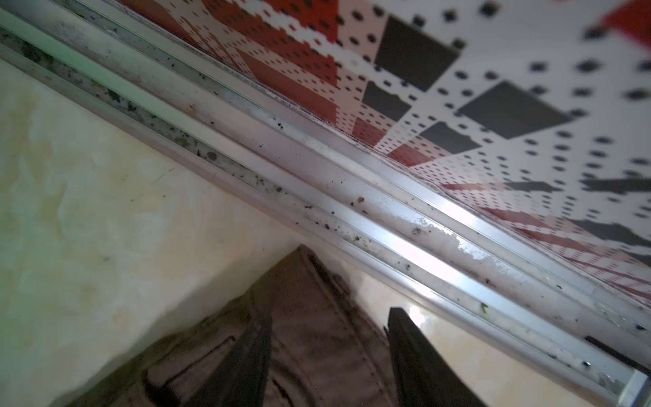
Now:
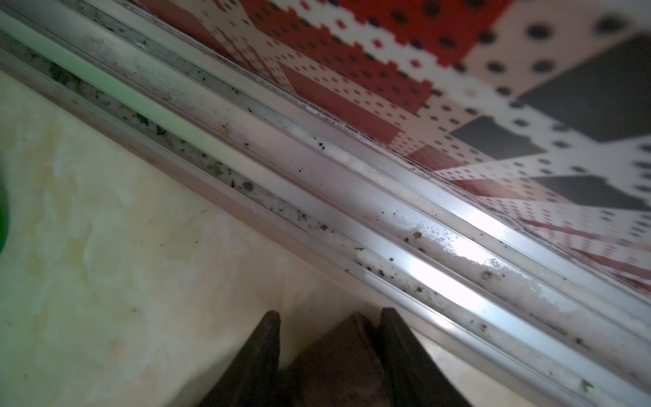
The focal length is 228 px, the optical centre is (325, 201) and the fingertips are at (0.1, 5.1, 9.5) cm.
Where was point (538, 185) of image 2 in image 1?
[427, 141]
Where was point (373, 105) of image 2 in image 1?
[311, 83]
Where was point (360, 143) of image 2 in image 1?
[313, 123]
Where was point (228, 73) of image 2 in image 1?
[195, 60]
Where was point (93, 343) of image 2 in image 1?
[67, 291]
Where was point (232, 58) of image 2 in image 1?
[199, 47]
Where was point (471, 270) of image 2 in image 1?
[404, 227]
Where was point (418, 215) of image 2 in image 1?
[362, 184]
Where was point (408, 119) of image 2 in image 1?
[335, 93]
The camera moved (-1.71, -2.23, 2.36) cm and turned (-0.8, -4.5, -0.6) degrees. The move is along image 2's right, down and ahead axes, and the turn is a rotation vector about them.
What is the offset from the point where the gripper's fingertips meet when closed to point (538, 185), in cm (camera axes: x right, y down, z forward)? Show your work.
Match in image 1: (427, 141)
Lens distortion: small
Without the rotation = (427, 141) rotated by (0.8, 4.5, 0.6) degrees = (450, 136)
Shift in x = 450 - 538 = -88 px
Pixels from centre = 450 - 325 = 125 px
Depth = (focal length · move right - pixels from centre · move ahead) / shift = (228 · (-1.71) - 125 · 2.36) / (-88) = (-389.88 - 295) / (-88) = -684.88 / (-88) = 7.8 cm
Right of the camera = (x - centre x) · depth / focal length = (538 - 325) · 7.8 / 228 = 7.3 cm
Down from the camera = (y - centre y) · depth / focal length = (185 - 201) · 7.8 / 228 = -0.5 cm
From the fingertips = (right, down, depth) - fingertips = (7.3, -0.5, 7.8) - (0.1, 5.1, 9.5) = (7.2, -5.6, -1.7) cm
Between the fingers? no
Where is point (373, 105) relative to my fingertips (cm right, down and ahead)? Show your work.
Match in image 1: (311, 83)
Lens distortion: small
Without the rotation = (311, 83) rotated by (0.8, 4.5, 0.6) degrees = (330, 79)
Shift in x = 330 - 373 = -43 px
Pixels from centre = 330 - 325 = 5 px
Depth = (focal length · move right - pixels from centre · move ahead) / shift = (228 · (-1.71) - 5 · 2.36) / (-43) = (-389.88 - 11.8) / (-43) = -401.68 / (-43) = 9.3 cm
Right of the camera ≈ 2.0 cm
Down from the camera ≈ -3.6 cm
From the fingertips = (right, down, depth) - fingertips = (2.0, -3.6, 9.3) - (0.1, 5.1, 9.5) = (1.9, -8.7, -0.2) cm
Between the fingers? no
